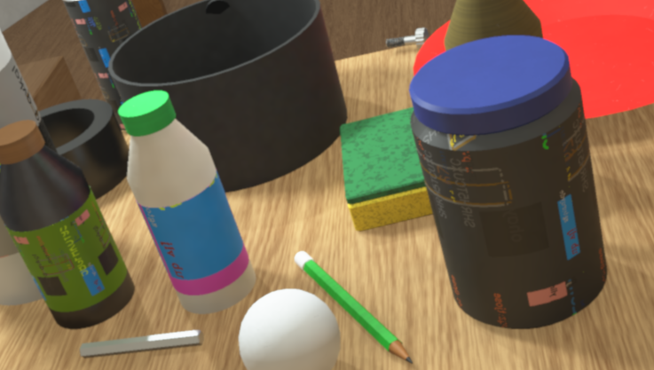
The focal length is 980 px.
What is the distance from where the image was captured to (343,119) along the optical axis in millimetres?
772

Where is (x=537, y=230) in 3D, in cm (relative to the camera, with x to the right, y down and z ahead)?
(10.3, 2.2, 48.0)

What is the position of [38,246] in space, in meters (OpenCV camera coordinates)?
(-0.176, 0.037, 0.598)

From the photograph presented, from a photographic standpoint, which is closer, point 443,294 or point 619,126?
point 443,294

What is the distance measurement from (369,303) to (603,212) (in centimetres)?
15.3

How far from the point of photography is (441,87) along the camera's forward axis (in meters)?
0.48

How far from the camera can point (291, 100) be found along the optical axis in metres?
0.71

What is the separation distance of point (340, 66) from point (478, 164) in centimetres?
42.6

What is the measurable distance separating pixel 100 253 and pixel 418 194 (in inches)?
8.07

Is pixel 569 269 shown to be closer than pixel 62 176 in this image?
Yes

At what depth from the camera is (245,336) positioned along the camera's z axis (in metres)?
0.51

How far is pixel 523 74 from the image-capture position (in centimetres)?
46.8

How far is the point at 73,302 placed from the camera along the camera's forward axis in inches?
24.42

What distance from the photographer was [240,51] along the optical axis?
84.9 centimetres

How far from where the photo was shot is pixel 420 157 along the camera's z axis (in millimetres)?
497

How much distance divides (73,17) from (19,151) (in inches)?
10.47
